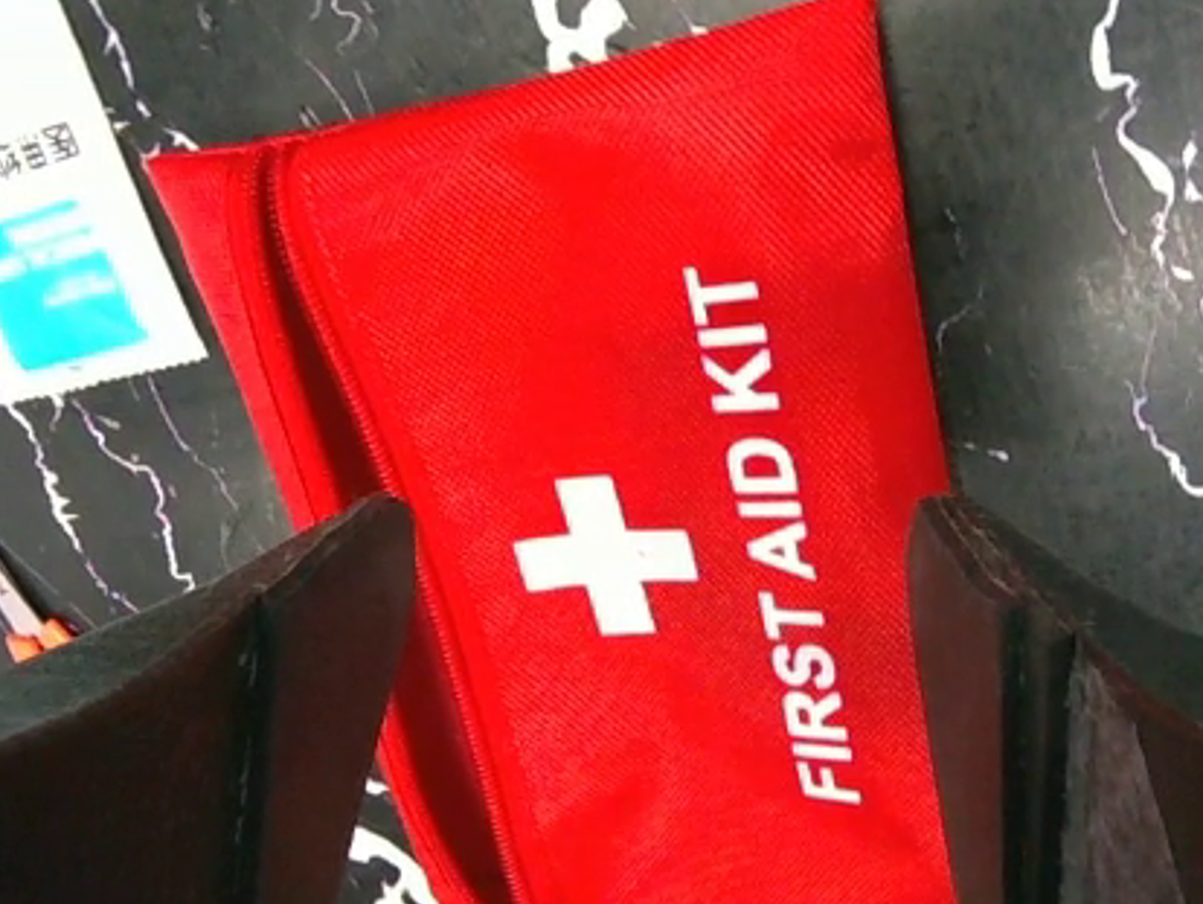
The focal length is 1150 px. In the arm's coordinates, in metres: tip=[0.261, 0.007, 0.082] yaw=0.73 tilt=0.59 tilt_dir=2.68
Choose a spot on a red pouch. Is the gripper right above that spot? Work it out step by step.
Red pouch: pixel (591, 315)
Spot straight below the gripper: (741, 380)
Error right in the picture: about -0.027 m
Error up in the picture: about 0.010 m
Picture right, in the arm's axes = (cos(yaw), sin(yaw)) = (cos(0.73), sin(0.73)) = (0.745, 0.667)
Picture up, in the arm's axes = (-sin(yaw), cos(yaw)) = (-0.667, 0.745)
Move = error right * picture right + error up * picture up = -0.027 * (0.745, 0.667) + 0.010 * (-0.667, 0.745) = (-0.027, -0.011) m
Goal = tip + move = (0.261, 0.007) + (-0.027, -0.011) = (0.234, -0.004) m
Distance to move = sqrt((-0.027)^2 + (-0.011)^2) = 0.029 m
Lined up (within 0.02 m)? 0.029 >= 0.02, so no
